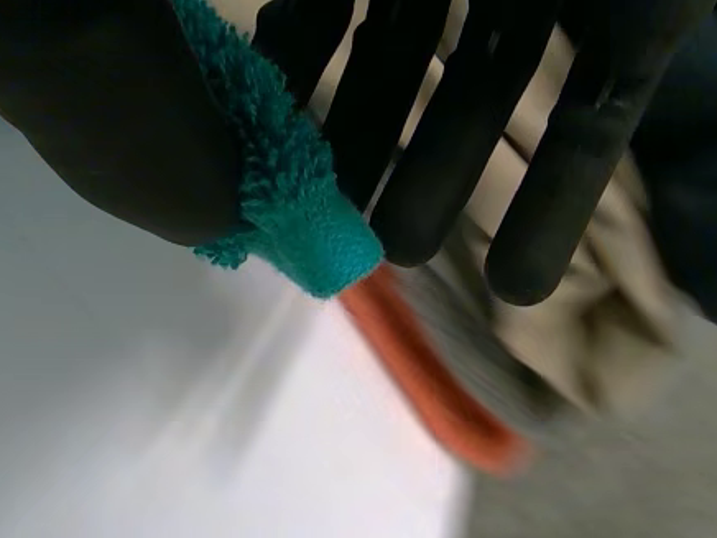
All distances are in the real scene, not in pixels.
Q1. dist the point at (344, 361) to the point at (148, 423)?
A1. 4.1 in

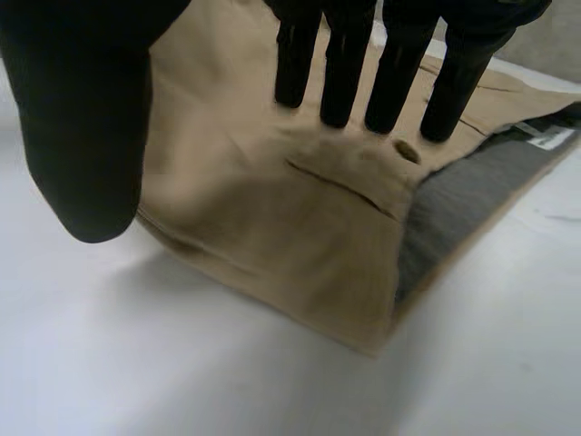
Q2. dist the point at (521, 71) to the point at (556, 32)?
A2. 2.9 in

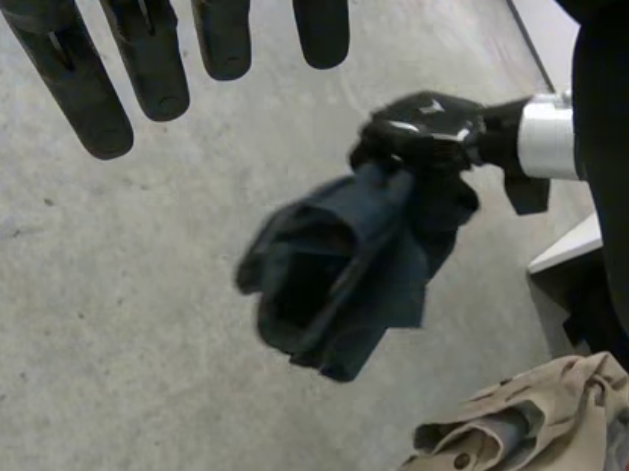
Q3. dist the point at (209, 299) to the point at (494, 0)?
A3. 84.4 in

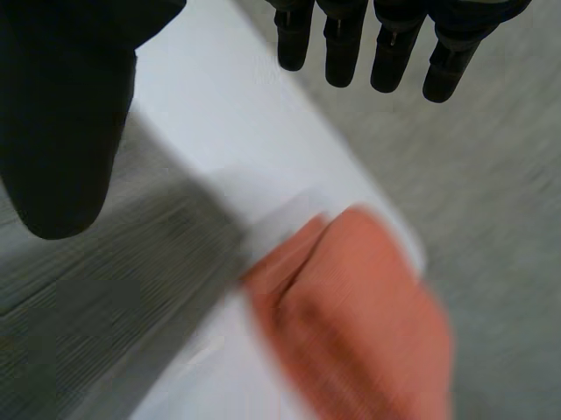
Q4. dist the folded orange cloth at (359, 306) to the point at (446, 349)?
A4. 5.9 in

